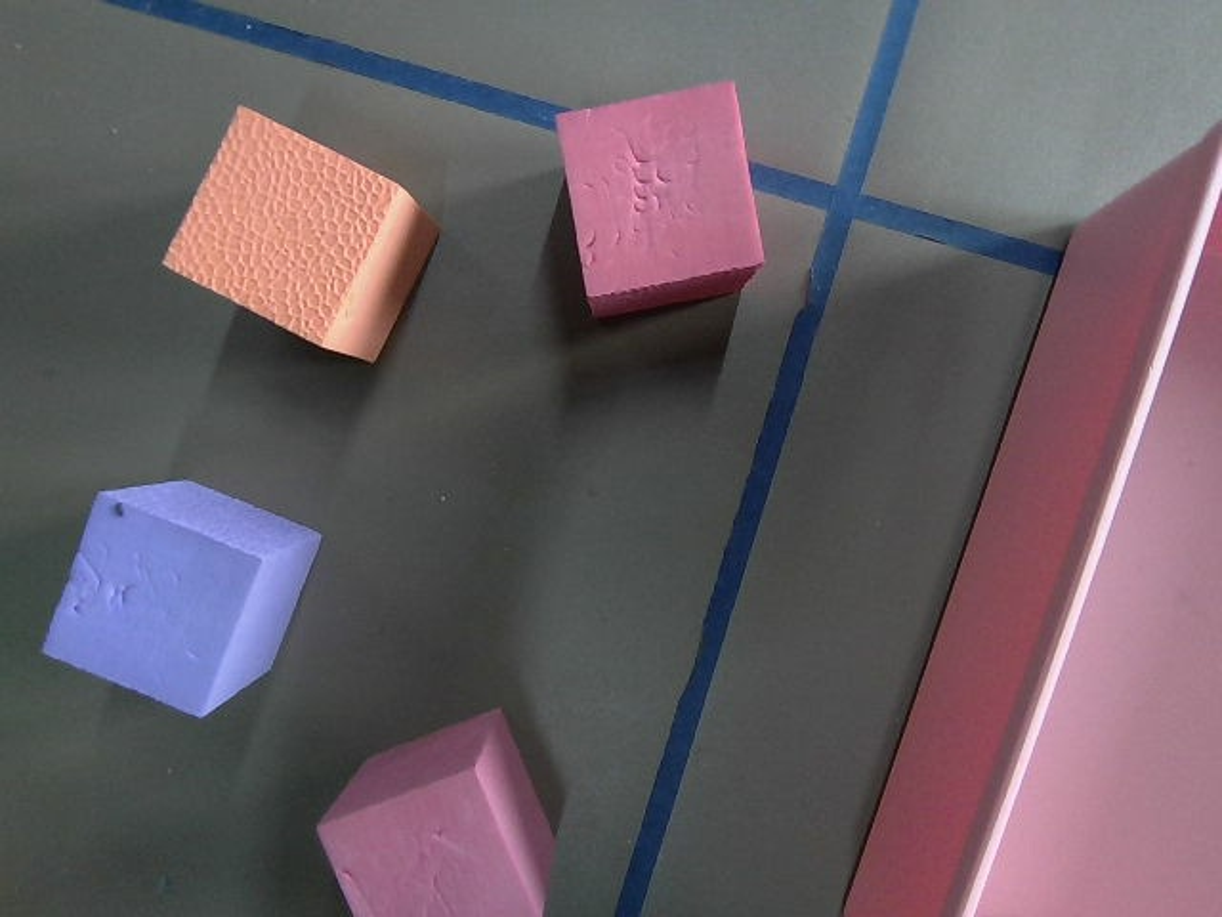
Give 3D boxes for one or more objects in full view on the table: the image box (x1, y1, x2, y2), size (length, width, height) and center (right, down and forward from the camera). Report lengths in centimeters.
1. orange foam cube: [162, 107, 439, 361], [6.5, 5.8, 6.1], [-10.5, -7.6, 31.9] cm
2. blue foam cube: [44, 481, 321, 716], [6.4, 6.3, 5.8], [-15.1, 4.7, 32.7] cm

